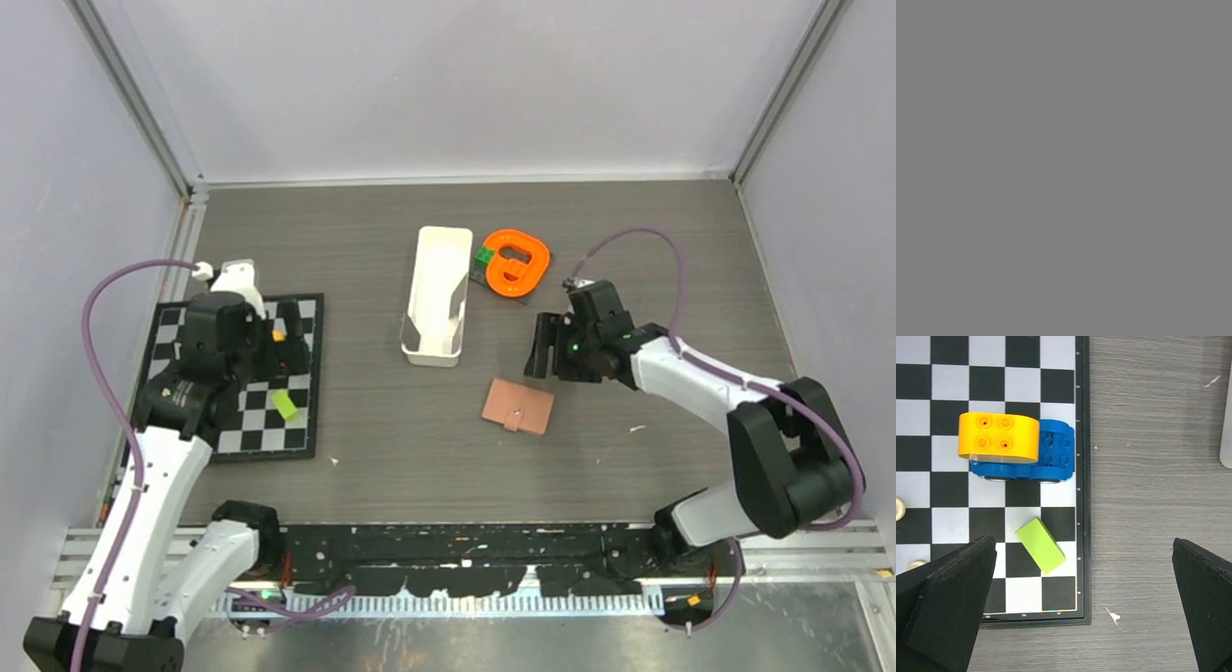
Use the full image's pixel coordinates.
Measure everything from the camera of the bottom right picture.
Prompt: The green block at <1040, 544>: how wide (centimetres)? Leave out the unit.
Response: 2.7

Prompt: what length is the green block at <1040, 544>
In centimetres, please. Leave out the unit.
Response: 5.0

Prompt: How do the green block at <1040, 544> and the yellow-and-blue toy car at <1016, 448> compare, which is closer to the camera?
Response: yellow-and-blue toy car

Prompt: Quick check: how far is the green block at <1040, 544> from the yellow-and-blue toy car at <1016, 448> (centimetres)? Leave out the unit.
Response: 9.6

